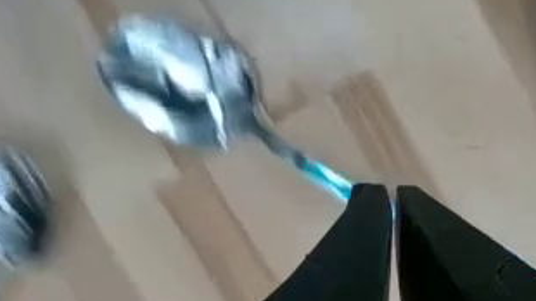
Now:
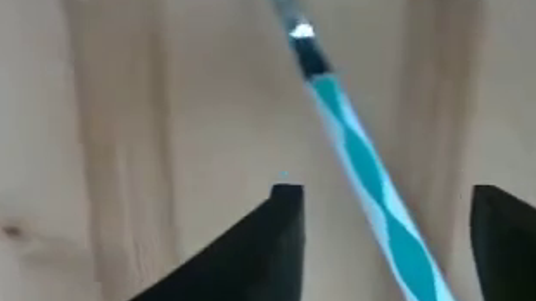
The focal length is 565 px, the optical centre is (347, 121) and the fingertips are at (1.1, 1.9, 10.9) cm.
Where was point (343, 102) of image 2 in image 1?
[326, 171]
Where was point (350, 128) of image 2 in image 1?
[339, 185]
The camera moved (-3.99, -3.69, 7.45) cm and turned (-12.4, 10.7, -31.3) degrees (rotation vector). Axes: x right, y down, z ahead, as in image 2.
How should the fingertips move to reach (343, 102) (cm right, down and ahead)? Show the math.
Same point in image 1: (326, 171)
Lens distortion: small
Without the rotation = (326, 171) rotated by (12.4, -10.7, 31.3) degrees = (232, 6)
Parallax in x = 232 - 343 = -111 px
Pixels from centre = 232 - 347 = -115 px
Depth = (focal length * move right - pixels from centre * move ahead) / parallax = (565 * (-3.99) - (-115) * 7.45) / (-111) = (-2254.35 - (-856.75)) / (-111) = -1397.6 / (-111) = 12.6 cm
Right of the camera = (x - centre x) * depth / focal length = (343 - 347) * 12.6 / 565 = -0.1 cm
Down from the camera = (y - centre y) * depth / focal length = (102 - 121) * 12.6 / 565 = -0.4 cm
From the fingertips = (right, down, depth) - fingertips = (-0.1, -0.4, 12.6) - (1.1, 1.9, 10.9) = (-1.2, -2.3, 1.7) cm
Between the fingers? no
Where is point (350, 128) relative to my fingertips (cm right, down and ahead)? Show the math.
Same point in image 1: (339, 185)
Lens distortion: small
Without the rotation = (339, 185) rotated by (12.4, -10.7, 31.3) degrees = (237, 25)
Parallax in x = 237 - 350 = -113 px
Pixels from centre = 237 - 347 = -110 px
Depth = (focal length * move right - pixels from centre * move ahead) / parallax = (565 * (-3.99) - (-110) * 7.45) / (-113) = (-2254.35 - (-819.5)) / (-113) = -1434.85 / (-113) = 12.7 cm
Right of the camera = (x - centre x) * depth / focal length = (350 - 347) * 12.7 / 565 = 0.1 cm
Down from the camera = (y - centre y) * depth / focal length = (128 - 121) * 12.7 / 565 = 0.2 cm
From the fingertips = (right, down, depth) - fingertips = (0.1, 0.2, 12.7) - (1.1, 1.9, 10.9) = (-1.0, -1.7, 1.8) cm
Between the fingers? no
